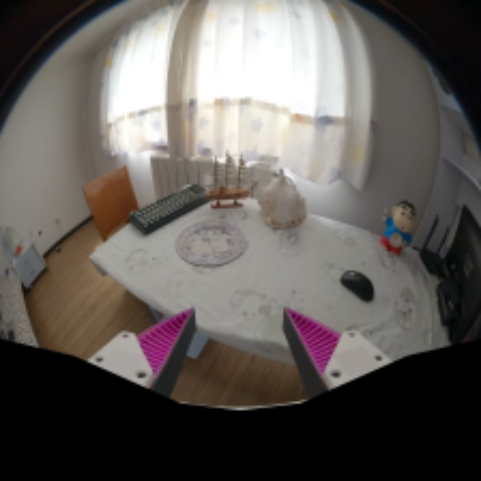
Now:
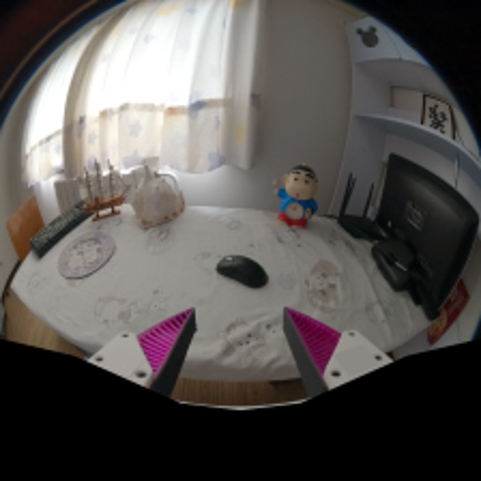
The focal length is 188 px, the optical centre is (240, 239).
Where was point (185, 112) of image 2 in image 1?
[311, 123]
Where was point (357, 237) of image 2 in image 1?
[431, 272]
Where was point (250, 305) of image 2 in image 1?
[361, 315]
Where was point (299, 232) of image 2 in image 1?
[394, 259]
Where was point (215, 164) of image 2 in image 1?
[334, 178]
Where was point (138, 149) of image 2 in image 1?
[258, 145]
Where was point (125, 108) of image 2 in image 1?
[247, 102]
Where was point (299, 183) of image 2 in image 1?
[404, 218]
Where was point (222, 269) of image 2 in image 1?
[345, 281]
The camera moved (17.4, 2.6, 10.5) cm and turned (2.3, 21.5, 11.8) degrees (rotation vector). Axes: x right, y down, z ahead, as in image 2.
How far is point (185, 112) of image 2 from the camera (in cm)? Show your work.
In image 1: (311, 123)
Lens distortion: too large to triangulate
Depth by eye ~ 63.8 cm
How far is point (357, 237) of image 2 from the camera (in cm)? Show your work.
In image 1: (431, 272)
Lens distortion: too large to triangulate
Depth by eye ~ 65.5 cm
